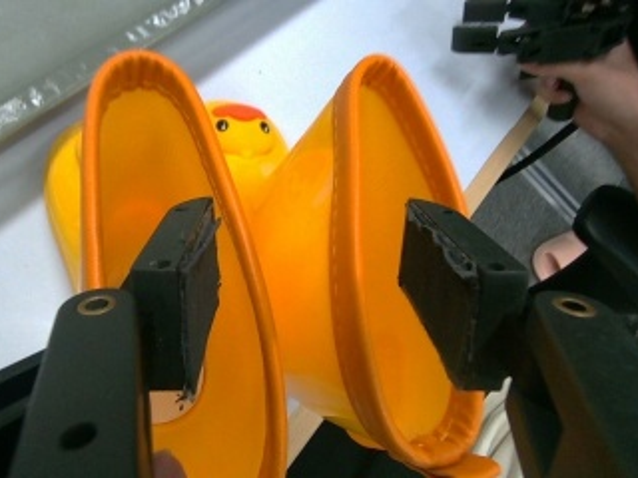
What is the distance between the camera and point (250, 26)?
14.6 in

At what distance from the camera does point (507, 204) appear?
52.9 in

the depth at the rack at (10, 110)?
10.8 in

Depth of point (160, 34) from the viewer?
13.0 in

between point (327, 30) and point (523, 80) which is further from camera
point (523, 80)

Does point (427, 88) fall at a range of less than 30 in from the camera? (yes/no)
yes

